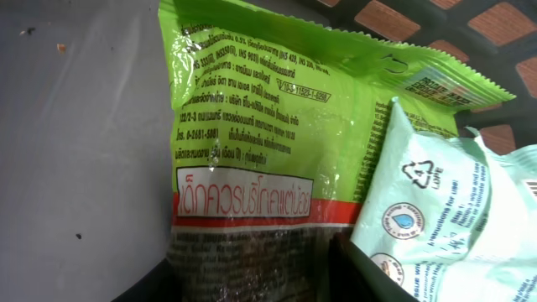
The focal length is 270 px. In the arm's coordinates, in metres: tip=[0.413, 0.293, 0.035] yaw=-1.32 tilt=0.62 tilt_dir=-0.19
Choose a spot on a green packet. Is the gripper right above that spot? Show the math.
Green packet: at (286, 84)
Where the gripper would land: (266, 248)
Error right in the image ≈ -0.004 m
Error up in the image ≈ 0.050 m
Image right, in the arm's axes = (cos(yaw), sin(yaw)) = (cos(-1.32), sin(-1.32)) = (0.248, -0.969)
Image up, in the arm's axes = (-sin(yaw), cos(yaw)) = (0.969, 0.248)
Move = error right · image right + error up · image up = -0.004 · (0.248, -0.969) + 0.050 · (0.969, 0.248) = (0.047, 0.016) m
Goal = tip + move = (0.413, 0.293) + (0.047, 0.016) = (0.460, 0.309) m
Length of the move = √(0.047² + 0.016²) = 0.050 m
Lined up (within 0.02 m)? 0.050 ≥ 0.02, so no
